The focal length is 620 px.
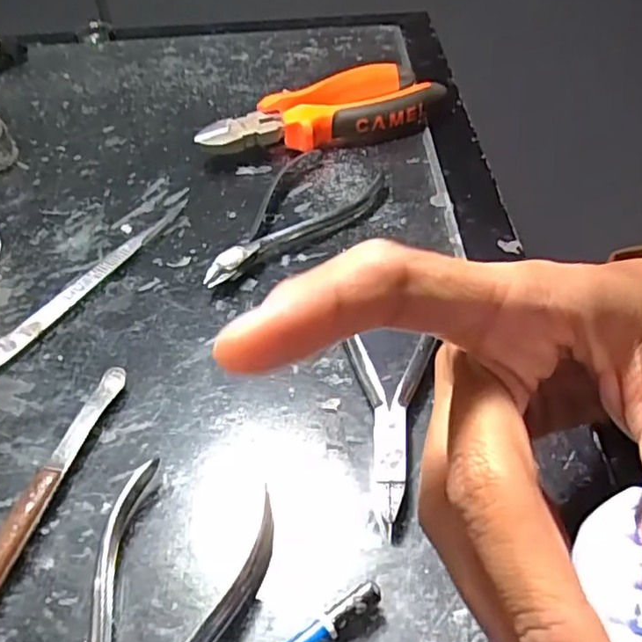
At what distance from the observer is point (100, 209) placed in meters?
0.347

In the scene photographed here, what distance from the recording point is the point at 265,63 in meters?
0.466

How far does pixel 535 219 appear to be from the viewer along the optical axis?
3.507 ft

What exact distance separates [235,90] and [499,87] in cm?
63.0

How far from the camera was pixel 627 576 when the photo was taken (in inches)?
5.07

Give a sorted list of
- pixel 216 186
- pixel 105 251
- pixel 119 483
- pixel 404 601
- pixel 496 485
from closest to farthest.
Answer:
pixel 496 485, pixel 404 601, pixel 119 483, pixel 105 251, pixel 216 186

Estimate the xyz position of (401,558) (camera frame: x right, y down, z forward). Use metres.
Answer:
(0.027, 0.078, 0.210)

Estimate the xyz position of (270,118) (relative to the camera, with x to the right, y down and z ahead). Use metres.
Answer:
(-0.031, -0.123, 0.370)

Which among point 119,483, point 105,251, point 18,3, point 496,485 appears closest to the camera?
point 496,485

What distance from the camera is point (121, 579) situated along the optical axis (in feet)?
0.679

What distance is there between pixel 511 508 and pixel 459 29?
859 millimetres

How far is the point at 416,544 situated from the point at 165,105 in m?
0.345

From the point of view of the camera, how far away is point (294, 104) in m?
0.369

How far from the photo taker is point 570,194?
106.1 centimetres

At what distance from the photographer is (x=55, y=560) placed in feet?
0.694

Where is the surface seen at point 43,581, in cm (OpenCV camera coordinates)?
(-9.2, 8.6, 20.7)

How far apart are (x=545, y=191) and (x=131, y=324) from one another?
920 mm

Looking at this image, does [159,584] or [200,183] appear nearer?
[159,584]

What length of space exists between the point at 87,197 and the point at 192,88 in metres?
0.140

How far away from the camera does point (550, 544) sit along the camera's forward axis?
0.381ft

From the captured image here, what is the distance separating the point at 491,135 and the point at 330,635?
92.9 cm

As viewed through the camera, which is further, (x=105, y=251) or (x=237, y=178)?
(x=237, y=178)
